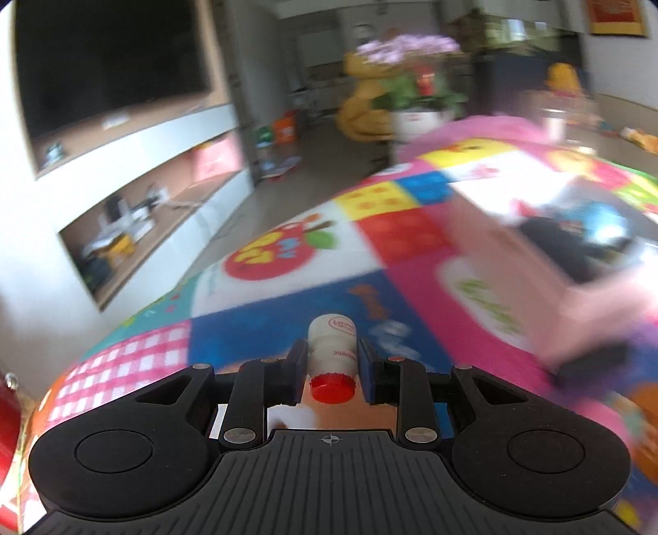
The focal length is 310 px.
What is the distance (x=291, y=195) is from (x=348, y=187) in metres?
0.39

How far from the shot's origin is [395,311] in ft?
0.81

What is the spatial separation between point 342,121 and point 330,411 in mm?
1907

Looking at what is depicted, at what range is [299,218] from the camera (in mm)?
416

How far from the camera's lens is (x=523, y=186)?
0.29m

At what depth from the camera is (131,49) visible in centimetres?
99.8

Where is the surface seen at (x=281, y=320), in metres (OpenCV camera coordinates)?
(-0.041, 0.042, 0.259)

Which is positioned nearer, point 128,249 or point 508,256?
point 508,256

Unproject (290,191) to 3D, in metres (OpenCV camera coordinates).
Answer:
(-0.279, -0.563, 2.102)

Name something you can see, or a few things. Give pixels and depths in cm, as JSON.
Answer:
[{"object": "play mat", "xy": [263, 329], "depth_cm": 25.2}, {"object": "red cap", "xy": [333, 389], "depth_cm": 11.8}]

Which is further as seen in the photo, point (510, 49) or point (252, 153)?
point (252, 153)

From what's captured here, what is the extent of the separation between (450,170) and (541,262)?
0.35 m

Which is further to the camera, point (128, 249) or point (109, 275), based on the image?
point (128, 249)

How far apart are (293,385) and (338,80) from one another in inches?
221.78

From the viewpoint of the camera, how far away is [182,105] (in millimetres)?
1568

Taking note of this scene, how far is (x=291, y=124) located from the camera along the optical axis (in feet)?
12.53

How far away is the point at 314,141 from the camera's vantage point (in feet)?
11.49

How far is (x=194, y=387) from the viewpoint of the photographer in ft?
0.26
